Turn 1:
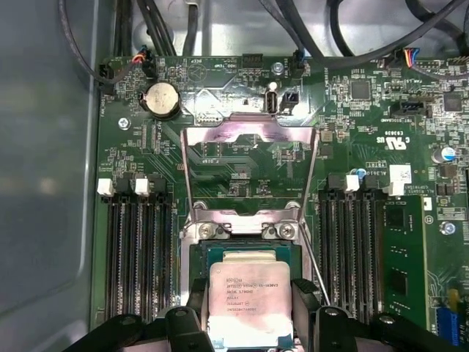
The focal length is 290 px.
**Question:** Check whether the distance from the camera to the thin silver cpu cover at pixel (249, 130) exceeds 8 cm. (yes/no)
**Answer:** yes

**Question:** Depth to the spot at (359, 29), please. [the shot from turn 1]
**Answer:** about 19.9 cm

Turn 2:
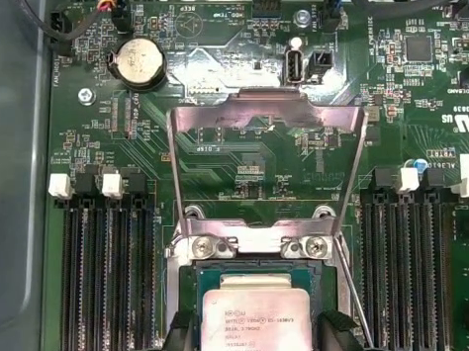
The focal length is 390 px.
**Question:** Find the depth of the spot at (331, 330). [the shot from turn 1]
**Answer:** about 9.6 cm

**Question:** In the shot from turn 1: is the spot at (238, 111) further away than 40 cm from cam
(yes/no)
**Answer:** no

